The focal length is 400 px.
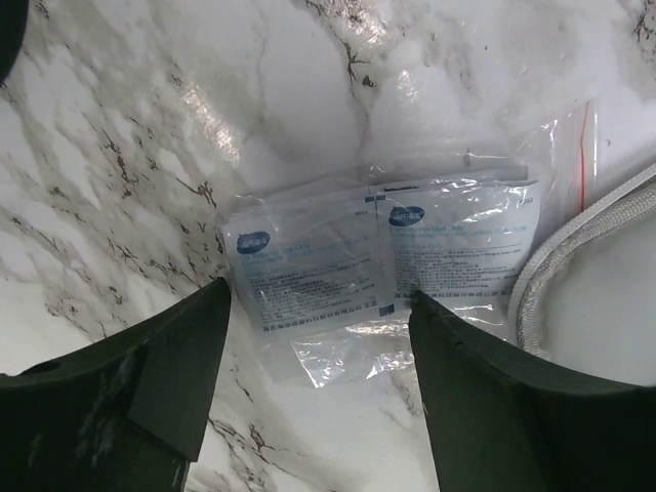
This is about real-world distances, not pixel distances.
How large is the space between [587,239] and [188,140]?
13.6 centimetres

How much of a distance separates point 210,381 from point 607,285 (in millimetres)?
132

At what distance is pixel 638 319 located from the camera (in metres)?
0.127

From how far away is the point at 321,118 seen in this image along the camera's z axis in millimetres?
130

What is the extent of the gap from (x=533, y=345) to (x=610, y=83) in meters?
0.086

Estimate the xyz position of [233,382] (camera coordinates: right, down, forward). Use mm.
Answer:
(-42, 57, 172)

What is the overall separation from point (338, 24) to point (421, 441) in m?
0.170

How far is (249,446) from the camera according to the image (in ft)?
0.609

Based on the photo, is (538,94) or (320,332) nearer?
(538,94)

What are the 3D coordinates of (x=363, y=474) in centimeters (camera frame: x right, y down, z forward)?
(1.5, 10.6, 18.9)

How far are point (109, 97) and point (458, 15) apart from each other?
113 millimetres

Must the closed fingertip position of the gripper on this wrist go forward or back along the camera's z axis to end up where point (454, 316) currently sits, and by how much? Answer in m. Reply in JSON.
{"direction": "back", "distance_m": 0.039}

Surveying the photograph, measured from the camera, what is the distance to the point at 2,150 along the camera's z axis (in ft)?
0.457

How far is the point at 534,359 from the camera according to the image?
3.29 inches

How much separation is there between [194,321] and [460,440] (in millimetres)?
77

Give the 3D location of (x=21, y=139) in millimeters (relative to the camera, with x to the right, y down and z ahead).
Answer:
(-107, -38, 137)

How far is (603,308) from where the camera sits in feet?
0.420

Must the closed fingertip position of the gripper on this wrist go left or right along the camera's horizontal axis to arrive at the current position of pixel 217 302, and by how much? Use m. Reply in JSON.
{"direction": "left", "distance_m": 0.033}

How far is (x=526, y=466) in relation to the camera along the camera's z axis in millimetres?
62

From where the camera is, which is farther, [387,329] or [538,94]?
[387,329]

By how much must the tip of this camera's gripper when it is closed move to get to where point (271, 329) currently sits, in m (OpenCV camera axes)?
(-0.017, 0.012, 0.006)

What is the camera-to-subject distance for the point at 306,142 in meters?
0.133

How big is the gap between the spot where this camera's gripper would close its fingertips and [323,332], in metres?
0.017

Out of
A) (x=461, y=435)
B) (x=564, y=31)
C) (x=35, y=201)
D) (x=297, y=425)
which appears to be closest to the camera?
(x=461, y=435)

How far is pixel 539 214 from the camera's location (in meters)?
0.136

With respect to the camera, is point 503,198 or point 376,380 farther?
point 376,380

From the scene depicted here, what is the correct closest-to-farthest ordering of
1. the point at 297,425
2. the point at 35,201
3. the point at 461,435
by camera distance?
the point at 461,435 → the point at 35,201 → the point at 297,425
